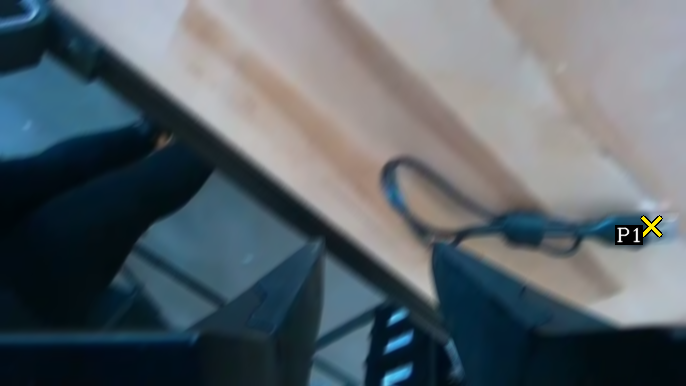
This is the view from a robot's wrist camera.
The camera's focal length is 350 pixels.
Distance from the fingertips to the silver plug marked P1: 6 inches.
